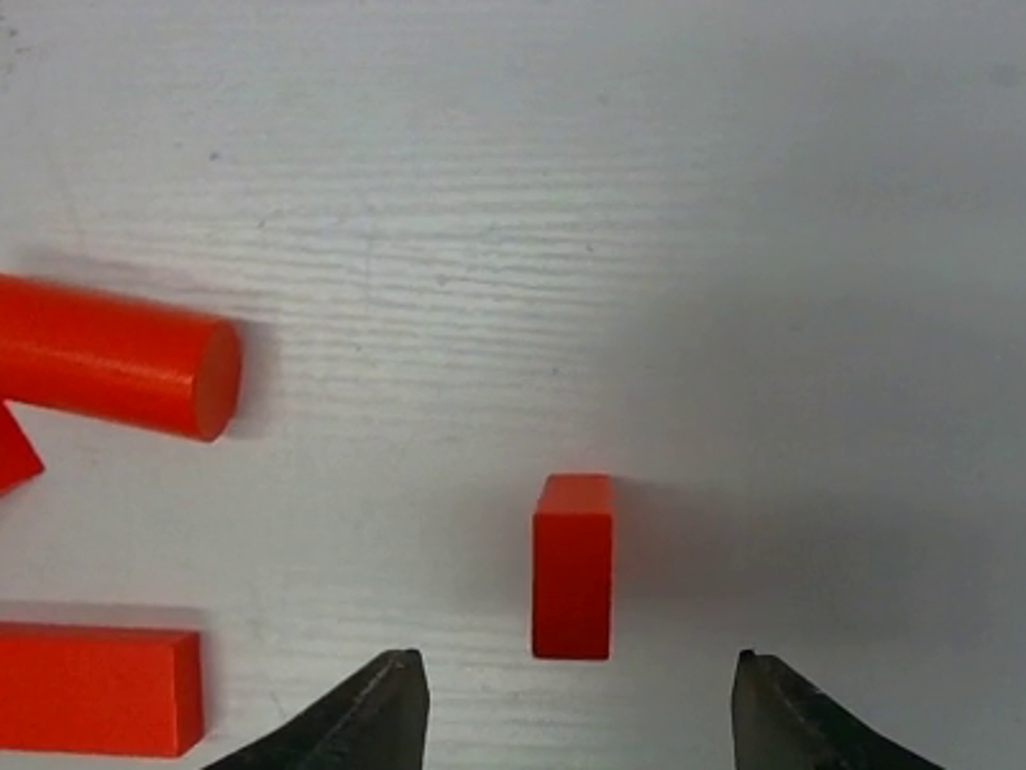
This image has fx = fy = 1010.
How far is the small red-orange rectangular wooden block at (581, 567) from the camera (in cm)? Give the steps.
Actual span ≈ 1.3 cm
Edges: (532, 566), (616, 568)
Span in pixels = √((616 − 532)² + (568 − 566)²) = 84 px
Depth = focal length × actual span / span in pixels = 1010 × 1.3 / 84 = 15.6 cm
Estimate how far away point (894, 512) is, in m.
0.205
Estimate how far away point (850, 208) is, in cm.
19.5
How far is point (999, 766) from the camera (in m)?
0.215
